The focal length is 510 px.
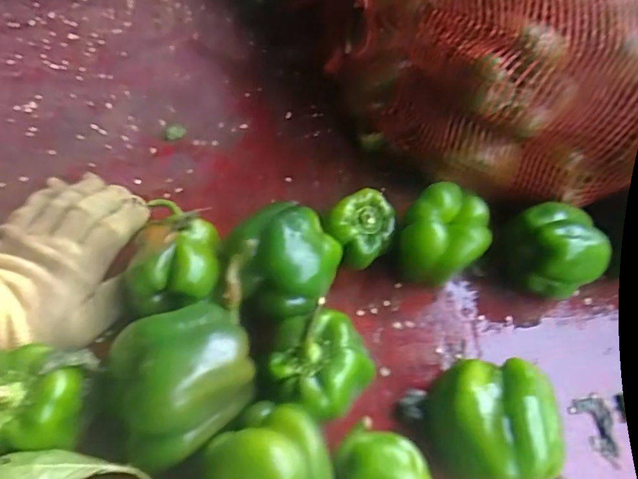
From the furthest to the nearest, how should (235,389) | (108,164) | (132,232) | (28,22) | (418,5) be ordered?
(28,22)
(108,164)
(418,5)
(132,232)
(235,389)

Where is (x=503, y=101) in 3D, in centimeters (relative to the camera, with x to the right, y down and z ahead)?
(15.4, -11.5, 42.3)

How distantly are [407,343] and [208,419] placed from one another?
7.56 inches

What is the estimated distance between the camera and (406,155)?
0.50 m

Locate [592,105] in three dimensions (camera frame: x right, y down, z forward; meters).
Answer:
(0.226, -0.111, 0.420)

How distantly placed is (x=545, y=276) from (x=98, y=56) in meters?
0.60

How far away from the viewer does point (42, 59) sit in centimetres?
64.4

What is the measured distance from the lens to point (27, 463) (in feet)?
1.00

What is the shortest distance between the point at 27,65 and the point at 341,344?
0.54 metres

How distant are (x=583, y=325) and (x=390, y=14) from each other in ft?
1.10

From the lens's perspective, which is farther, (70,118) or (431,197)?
(70,118)

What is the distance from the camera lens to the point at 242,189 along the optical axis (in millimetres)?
532

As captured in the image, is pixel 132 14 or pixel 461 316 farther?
pixel 132 14

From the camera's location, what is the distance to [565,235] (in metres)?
0.43

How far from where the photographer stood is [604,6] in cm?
40.2

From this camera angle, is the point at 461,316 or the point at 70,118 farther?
the point at 70,118

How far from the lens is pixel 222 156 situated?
536 millimetres

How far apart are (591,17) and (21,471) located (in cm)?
51.0

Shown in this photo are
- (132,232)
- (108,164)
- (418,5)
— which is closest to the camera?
(132,232)

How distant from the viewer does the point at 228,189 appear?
53.1 centimetres

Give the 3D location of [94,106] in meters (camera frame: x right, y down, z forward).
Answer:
(-0.260, -0.154, 0.590)

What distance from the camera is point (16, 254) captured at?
0.33m

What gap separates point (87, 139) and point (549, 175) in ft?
1.56
